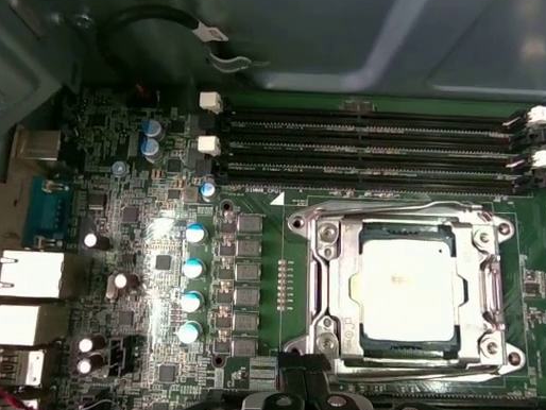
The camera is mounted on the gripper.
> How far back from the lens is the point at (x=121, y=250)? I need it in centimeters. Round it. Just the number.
19
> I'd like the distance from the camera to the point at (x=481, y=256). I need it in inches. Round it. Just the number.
7
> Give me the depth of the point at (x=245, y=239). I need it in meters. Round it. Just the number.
0.18
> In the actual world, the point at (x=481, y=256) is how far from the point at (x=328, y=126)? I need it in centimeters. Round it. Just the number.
9
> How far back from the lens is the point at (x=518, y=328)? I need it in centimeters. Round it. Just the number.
18
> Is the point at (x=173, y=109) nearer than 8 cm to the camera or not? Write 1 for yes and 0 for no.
0
